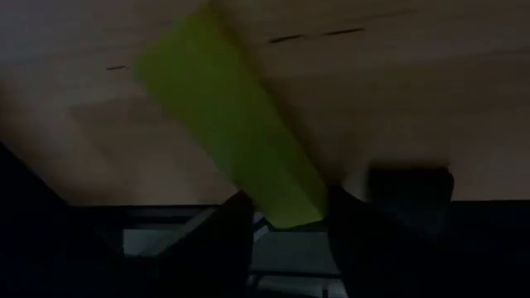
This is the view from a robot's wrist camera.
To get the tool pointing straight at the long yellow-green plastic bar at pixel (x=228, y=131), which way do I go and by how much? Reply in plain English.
The lateral and vertical move bringing the gripper in line with the long yellow-green plastic bar at pixel (x=228, y=131) is 20 millimetres to the left and 36 millimetres up.
